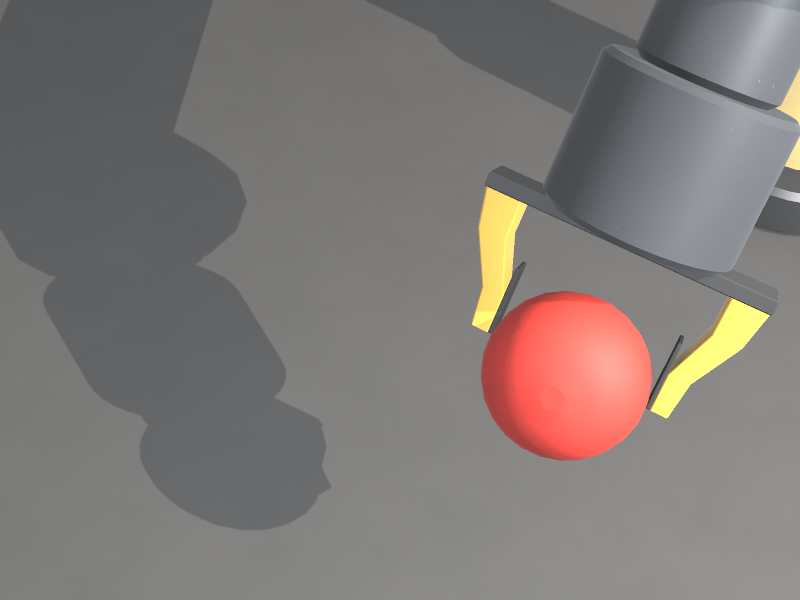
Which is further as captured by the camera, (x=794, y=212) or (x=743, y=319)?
(x=794, y=212)

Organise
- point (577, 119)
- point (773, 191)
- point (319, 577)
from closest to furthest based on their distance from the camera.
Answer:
point (577, 119), point (319, 577), point (773, 191)

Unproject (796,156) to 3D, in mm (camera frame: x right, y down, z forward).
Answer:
(256, -93, 751)

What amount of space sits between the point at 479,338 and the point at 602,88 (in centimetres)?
28.7

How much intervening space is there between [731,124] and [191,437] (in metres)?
0.34

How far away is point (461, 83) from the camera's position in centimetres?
83.6

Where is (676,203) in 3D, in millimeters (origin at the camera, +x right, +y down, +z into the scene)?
(94, -33, 397)

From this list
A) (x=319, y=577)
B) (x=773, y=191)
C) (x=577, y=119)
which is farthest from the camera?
(x=773, y=191)

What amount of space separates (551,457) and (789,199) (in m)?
0.37

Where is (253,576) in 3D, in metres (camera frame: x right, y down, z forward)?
(-0.071, 0.133, 0.561)

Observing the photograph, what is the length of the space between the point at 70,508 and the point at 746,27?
387mm

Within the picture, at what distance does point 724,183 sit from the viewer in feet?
1.30

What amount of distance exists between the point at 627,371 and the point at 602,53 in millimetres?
116

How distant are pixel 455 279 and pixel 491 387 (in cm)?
26.7

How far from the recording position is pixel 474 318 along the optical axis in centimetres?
45.9

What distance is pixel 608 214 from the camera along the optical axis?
40.4 cm

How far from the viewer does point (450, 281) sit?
705mm

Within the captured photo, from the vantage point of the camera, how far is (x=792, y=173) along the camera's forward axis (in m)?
0.76

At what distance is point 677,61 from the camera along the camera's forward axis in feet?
1.30

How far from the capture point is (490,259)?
45.1cm

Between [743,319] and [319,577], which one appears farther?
[319,577]

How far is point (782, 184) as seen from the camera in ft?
2.45

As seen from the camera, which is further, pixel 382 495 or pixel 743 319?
pixel 382 495
